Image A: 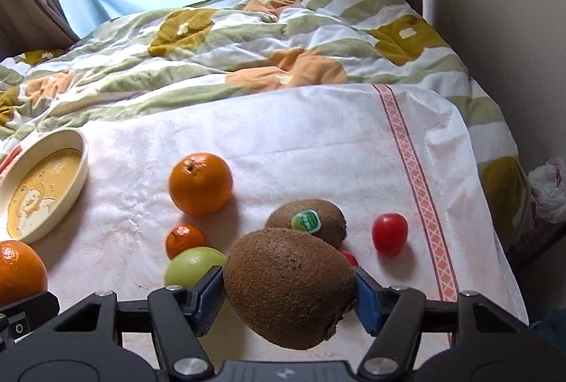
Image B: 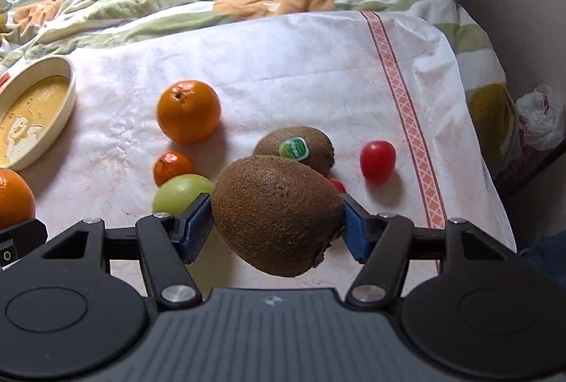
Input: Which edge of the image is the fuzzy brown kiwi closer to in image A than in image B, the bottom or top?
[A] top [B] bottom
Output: B
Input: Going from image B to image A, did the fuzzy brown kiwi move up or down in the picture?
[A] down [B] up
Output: A
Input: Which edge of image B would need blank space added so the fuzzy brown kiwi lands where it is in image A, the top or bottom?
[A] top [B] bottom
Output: A
